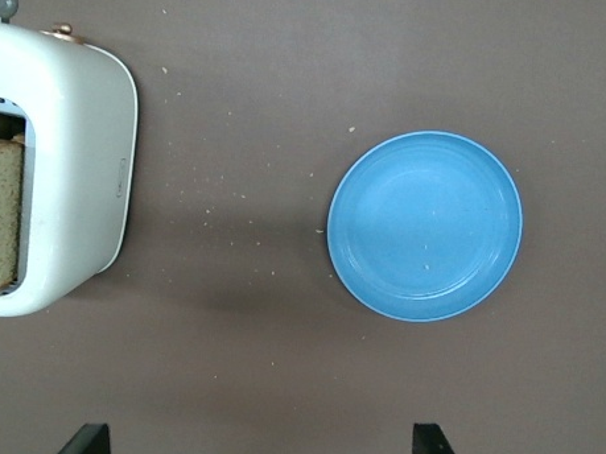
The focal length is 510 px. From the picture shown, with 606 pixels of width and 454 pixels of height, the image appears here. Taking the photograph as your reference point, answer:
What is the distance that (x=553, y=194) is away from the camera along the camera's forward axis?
538 millimetres

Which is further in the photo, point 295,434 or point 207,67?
point 295,434

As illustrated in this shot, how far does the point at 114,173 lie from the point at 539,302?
1.522ft

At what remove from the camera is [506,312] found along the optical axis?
56.5 centimetres

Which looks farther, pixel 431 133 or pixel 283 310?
pixel 283 310

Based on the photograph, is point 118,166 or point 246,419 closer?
point 118,166

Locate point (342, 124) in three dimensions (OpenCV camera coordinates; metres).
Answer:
(0.040, -0.104, 0.523)

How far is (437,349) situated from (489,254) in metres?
0.122

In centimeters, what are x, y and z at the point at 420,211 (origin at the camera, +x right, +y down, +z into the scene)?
(12.2, -1.6, 53.7)

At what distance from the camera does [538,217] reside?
1.782 feet

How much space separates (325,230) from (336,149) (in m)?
0.085

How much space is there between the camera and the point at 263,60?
51.0cm

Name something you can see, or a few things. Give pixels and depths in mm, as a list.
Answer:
- white toaster [67, 131]: 374 mm
- blue plate [425, 226]: 540 mm

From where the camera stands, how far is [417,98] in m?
0.518

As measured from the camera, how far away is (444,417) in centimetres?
59.2

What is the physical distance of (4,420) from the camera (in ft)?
1.942

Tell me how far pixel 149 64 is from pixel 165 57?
0.057 ft

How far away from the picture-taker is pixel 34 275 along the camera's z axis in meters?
0.387
